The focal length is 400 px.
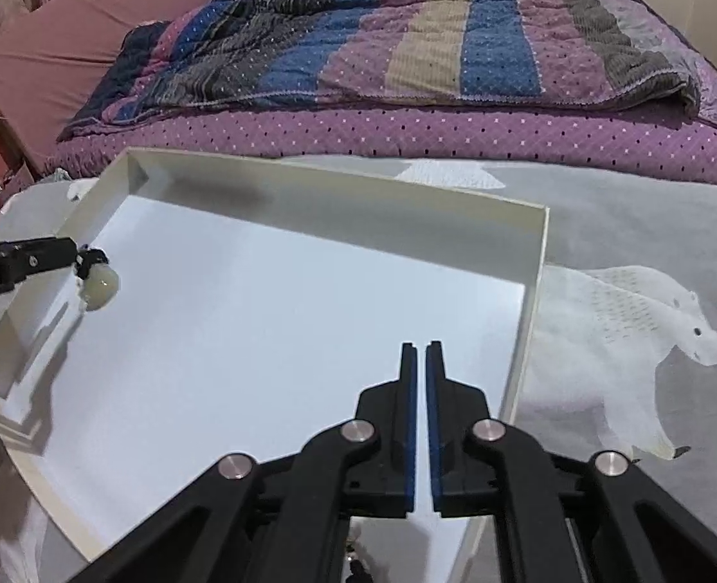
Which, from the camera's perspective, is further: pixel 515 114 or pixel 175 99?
pixel 175 99

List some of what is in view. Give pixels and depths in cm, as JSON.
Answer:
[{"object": "grey cloth", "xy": [704, 277], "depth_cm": 16.0}]

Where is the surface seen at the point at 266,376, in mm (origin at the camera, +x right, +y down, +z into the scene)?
(-46, 43, 191)

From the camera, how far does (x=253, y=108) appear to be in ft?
2.843

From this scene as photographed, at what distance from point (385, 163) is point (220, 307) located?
5.77 inches

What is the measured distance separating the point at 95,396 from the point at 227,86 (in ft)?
3.041

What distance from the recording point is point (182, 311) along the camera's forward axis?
0.224 metres

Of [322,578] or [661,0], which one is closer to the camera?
[322,578]

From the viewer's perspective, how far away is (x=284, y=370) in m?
0.192

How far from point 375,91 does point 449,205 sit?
2.229 feet

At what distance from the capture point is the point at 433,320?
190mm

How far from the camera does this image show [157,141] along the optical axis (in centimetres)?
93.8

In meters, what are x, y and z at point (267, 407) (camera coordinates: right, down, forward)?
(-0.045, 0.056, 0.183)

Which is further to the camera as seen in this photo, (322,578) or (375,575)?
(375,575)

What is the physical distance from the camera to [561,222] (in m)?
0.204

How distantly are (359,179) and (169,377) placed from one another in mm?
153

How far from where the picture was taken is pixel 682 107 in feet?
1.880

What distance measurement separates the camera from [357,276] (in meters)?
0.213
